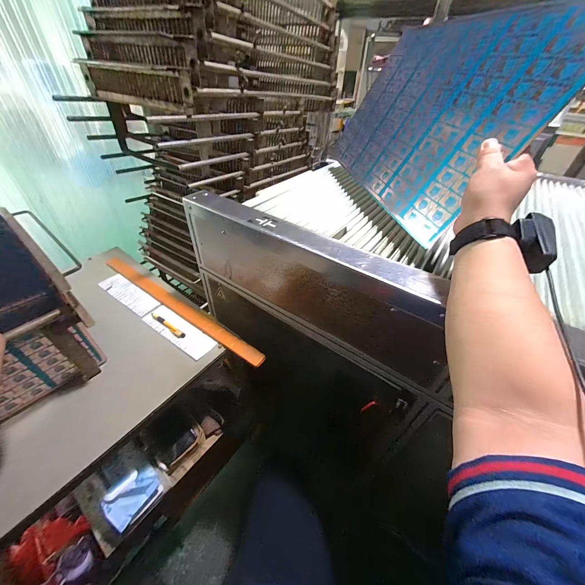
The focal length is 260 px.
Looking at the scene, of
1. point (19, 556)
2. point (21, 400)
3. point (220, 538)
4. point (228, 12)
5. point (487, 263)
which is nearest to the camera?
point (487, 263)

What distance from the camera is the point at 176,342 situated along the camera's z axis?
614mm

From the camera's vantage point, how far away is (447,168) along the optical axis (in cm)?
39.7

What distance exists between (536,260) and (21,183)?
68.80 inches

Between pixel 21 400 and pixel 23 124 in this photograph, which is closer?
pixel 21 400

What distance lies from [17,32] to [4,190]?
589 mm

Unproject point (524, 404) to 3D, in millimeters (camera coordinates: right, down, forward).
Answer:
(197, 95, 220)

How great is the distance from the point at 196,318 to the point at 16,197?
1.19 m

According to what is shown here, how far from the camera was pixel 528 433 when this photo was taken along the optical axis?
0.662 ft

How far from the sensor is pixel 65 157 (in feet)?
4.18

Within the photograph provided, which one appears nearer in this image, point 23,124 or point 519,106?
point 519,106

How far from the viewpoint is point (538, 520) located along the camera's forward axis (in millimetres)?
165

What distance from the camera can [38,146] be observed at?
116.3cm

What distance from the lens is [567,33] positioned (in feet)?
0.99

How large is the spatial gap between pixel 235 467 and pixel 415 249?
1.19 metres

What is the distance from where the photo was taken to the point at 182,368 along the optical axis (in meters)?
0.72

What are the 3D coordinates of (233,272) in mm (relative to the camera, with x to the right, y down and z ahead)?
(-138, -47, 604)

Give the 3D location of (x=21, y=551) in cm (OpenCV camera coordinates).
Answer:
(-67.1, 64.2, 64.1)

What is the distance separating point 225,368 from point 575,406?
2.473ft

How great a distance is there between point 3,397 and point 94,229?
4.371 ft

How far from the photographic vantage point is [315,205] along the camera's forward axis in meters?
0.58

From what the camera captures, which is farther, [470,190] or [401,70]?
[401,70]

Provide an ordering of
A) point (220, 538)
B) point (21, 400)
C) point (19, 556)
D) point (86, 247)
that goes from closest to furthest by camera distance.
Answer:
point (21, 400) < point (19, 556) < point (220, 538) < point (86, 247)
